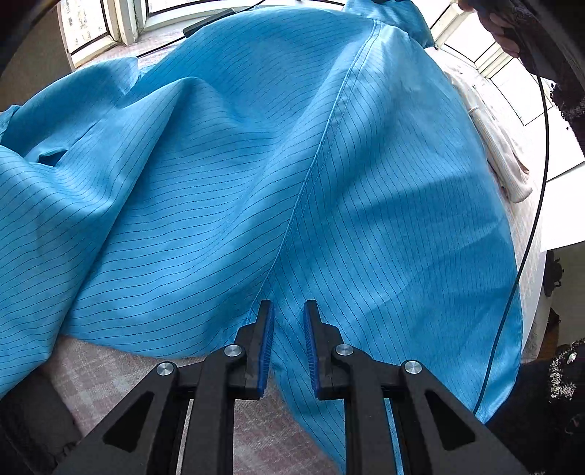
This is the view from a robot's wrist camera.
Tell me the distance between the camera and the point at (341, 231). Roughly is fine.
Roughly 0.13 meters.
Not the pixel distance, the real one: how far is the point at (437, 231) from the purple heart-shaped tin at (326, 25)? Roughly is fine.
I'd need a view that shows the purple heart-shaped tin, and this one doesn't.
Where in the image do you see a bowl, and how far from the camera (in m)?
This photo doesn't show any bowl.
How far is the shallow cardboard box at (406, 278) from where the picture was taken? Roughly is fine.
I can't answer that: there isn't a shallow cardboard box in the photo.
